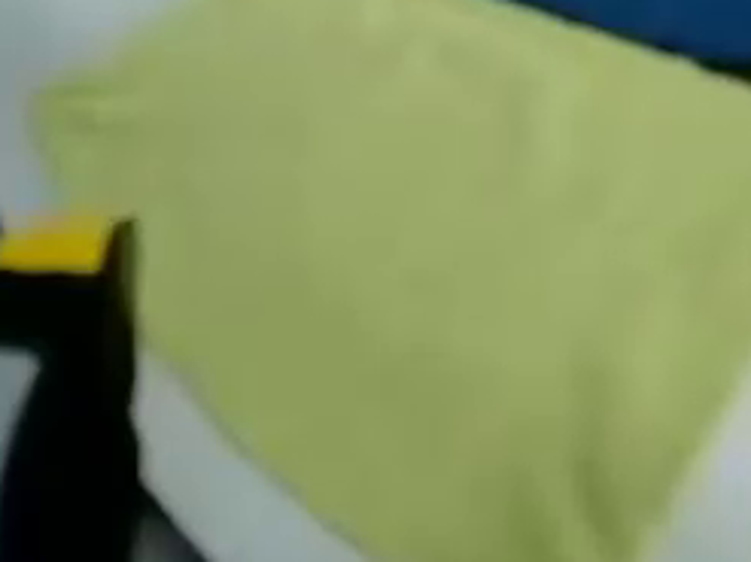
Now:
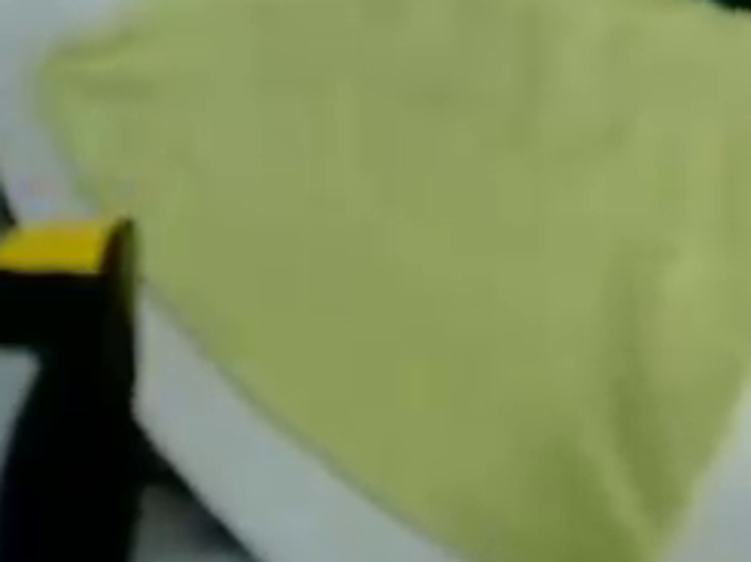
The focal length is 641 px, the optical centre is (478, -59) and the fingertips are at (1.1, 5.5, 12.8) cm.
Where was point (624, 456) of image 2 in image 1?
[582, 512]
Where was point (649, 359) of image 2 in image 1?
[611, 419]
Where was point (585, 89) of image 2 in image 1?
[562, 148]
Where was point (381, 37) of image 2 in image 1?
[366, 90]
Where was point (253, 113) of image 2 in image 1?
[239, 159]
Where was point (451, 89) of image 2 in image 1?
[432, 145]
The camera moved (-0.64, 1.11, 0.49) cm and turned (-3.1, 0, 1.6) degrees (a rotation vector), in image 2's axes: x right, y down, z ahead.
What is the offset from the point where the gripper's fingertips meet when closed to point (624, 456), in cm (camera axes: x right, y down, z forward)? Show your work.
Same point in image 1: (582, 512)
Lens distortion: too large to triangulate
Depth by eye ≈ 13.0 cm
Right of the camera ≈ 4.0 cm
Down from the camera ≈ 14.1 cm
Offset = (right, down, depth) - fingertips = (4.0, 14.1, 13.0) - (1.1, 5.5, 12.8) = (2.9, 8.6, 0.2) cm
Is that point where the fingertips would close? no
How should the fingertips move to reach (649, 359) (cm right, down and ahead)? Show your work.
Same point in image 1: (611, 419)
Lens distortion: large, but it has little effect on this depth
Corrected for the turn = (611, 419) rotated by (3.1, 0, -1.6) degrees = (618, 363)
Disparity in x = 618 - 649 = -31 px
Pixels from centre = 618 - 478 = 140 px
Depth = (focal length * move right - pixels from centre * move ahead) / disparity = (641 * (-0.64) - 140 * 0.49) / (-31) = (-410.24 - 68.6) / (-31) = -478.84 / (-31) = 15.4 cm
Right of the camera ≈ 5.0 cm
Down from the camera ≈ 12.2 cm
Offset = (right, down, depth) - fingertips = (5.0, 12.2, 15.4) - (1.1, 5.5, 12.8) = (3.9, 6.7, 2.6) cm
Is that point where the fingertips would close? no
